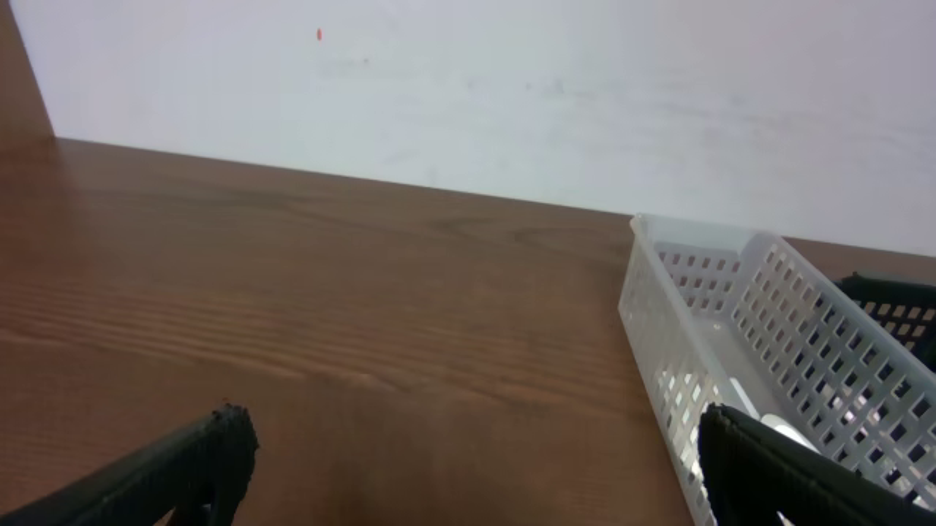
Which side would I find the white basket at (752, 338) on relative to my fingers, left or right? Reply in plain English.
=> I'm going with right.
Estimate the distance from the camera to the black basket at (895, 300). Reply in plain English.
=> I'd say 35.7 cm.
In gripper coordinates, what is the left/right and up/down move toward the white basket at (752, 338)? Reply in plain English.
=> You'd move 23.7 cm right and 16.0 cm down.
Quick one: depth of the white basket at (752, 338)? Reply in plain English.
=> Depth: 39.8 cm.
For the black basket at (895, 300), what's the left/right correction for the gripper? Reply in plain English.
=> Probably 32.2 cm right.
